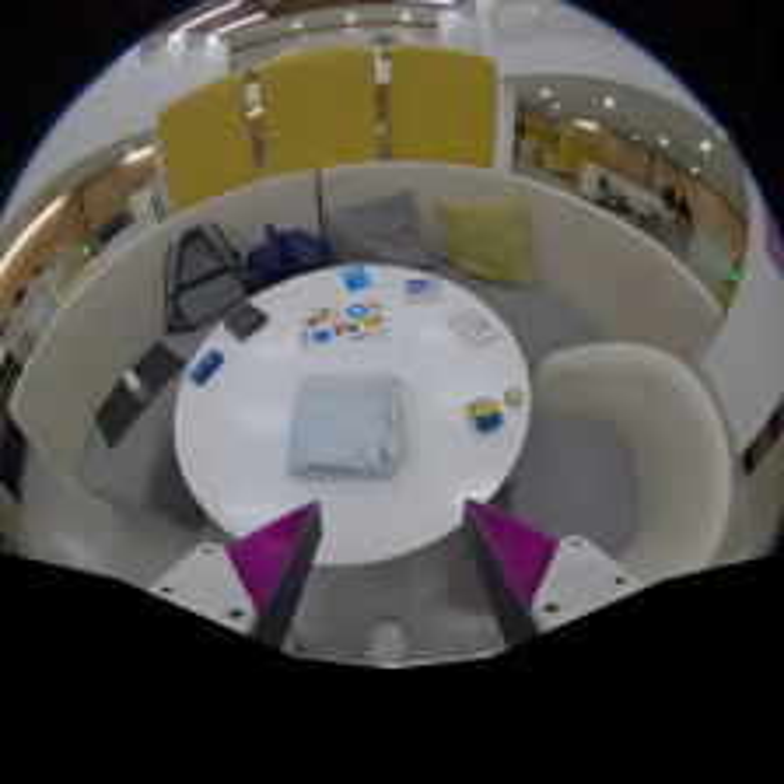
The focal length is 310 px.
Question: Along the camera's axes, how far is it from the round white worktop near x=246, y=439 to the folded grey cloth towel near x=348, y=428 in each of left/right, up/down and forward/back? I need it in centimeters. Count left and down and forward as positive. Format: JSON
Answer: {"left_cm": -20.9, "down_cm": -3.0, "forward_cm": -3.1}

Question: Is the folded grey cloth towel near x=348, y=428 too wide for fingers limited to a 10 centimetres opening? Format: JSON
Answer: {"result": true}

